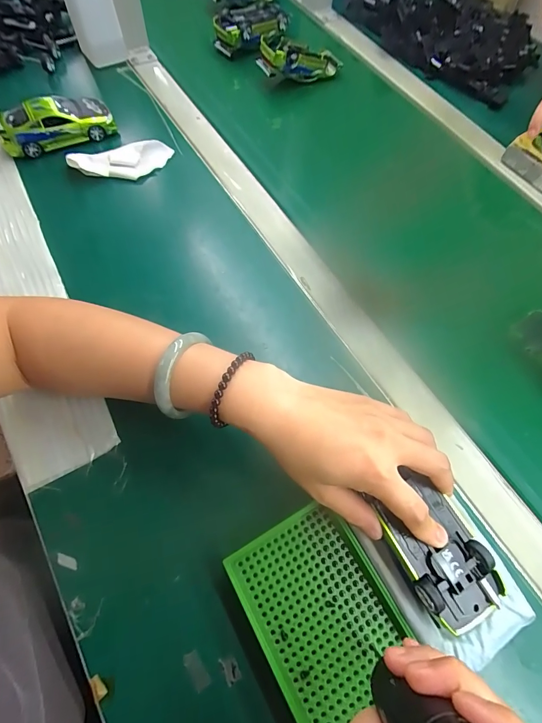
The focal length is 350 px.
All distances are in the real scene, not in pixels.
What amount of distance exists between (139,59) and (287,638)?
734 mm

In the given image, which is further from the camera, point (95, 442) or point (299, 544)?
point (95, 442)

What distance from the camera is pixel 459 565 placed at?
231mm

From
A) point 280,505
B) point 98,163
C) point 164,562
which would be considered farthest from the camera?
point 98,163

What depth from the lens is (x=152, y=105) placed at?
19.40 inches

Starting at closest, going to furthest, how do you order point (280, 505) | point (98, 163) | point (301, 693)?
point (301, 693) < point (280, 505) < point (98, 163)

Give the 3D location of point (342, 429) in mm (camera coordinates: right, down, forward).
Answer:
(45, 43, 223)

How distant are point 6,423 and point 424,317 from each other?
0.59 meters

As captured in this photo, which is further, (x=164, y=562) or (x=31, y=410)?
(x=31, y=410)

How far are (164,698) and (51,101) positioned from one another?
23.39 inches

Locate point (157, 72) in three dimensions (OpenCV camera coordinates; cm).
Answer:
(-16.5, -42.2, 52.2)

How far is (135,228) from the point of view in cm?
43.9

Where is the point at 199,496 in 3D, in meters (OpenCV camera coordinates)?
(-0.059, 0.113, 0.299)

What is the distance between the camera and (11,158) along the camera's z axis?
429mm

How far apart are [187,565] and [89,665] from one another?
0.270 feet

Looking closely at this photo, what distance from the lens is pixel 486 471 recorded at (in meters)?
0.30

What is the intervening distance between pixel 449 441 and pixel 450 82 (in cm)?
56.5

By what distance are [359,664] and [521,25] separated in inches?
36.10

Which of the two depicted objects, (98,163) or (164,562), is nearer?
(164,562)

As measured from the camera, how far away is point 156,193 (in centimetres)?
43.7

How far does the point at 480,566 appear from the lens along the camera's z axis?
0.777 feet

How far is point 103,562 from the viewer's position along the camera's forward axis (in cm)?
26.8

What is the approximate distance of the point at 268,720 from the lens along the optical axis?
0.23 metres
